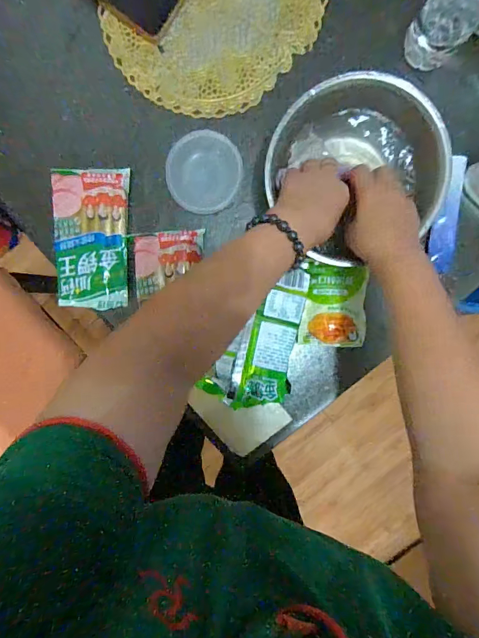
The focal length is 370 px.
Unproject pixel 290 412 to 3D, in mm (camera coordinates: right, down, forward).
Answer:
(75, 141, 547)

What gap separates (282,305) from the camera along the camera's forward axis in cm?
49.3

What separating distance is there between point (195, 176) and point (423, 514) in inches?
17.82

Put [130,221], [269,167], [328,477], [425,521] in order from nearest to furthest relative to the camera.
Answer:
[425,521]
[269,167]
[130,221]
[328,477]

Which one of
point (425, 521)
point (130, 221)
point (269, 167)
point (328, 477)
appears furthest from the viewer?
point (328, 477)

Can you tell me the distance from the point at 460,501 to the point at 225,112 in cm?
51.5

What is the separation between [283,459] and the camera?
51.19 inches

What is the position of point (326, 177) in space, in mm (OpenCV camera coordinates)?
(103, -166, 478)

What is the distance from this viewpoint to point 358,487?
134.0 cm

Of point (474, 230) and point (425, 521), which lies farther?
point (474, 230)

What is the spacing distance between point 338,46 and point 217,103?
168mm

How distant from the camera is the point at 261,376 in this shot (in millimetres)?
484

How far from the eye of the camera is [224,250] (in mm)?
362

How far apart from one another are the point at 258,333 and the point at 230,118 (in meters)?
0.289

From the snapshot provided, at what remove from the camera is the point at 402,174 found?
0.507m

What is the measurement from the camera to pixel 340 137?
0.504 metres

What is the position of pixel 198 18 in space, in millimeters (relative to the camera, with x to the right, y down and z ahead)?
(-55, -382, 522)

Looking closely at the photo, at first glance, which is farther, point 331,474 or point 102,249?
point 331,474

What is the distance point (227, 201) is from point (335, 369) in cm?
28.1

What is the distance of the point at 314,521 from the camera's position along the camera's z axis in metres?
1.316

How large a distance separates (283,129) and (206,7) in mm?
214

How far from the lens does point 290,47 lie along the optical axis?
1.727ft
